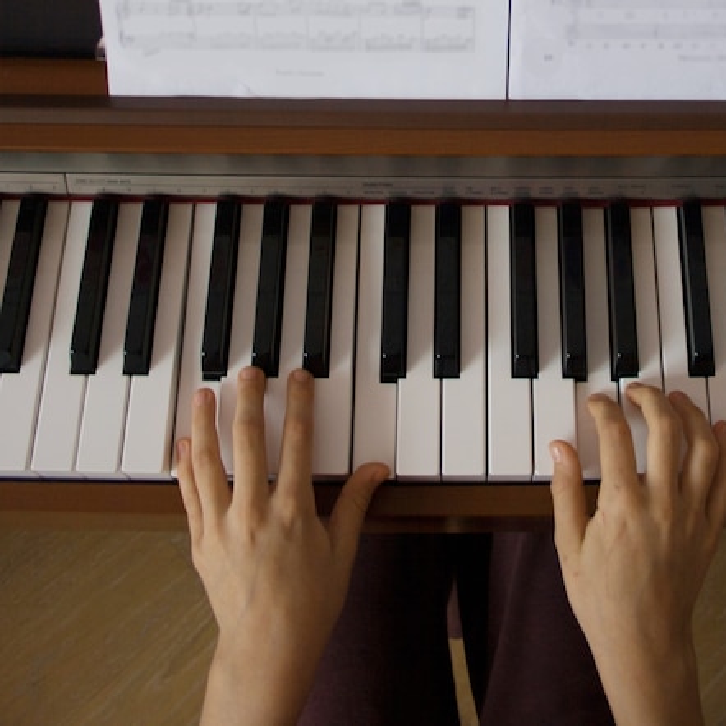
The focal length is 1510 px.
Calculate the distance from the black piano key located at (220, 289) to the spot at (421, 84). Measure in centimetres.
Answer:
15.4 centimeters
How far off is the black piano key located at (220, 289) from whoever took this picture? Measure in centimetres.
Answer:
79.1 centimeters
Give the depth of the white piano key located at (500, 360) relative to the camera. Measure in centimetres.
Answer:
79.2 centimeters
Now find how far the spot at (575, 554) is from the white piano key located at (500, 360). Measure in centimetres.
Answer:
10.6 centimeters
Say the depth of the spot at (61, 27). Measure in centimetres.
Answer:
76.8 centimeters
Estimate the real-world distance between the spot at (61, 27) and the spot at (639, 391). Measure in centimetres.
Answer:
34.8 centimeters
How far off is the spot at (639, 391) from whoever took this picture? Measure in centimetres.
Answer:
77.7 centimeters
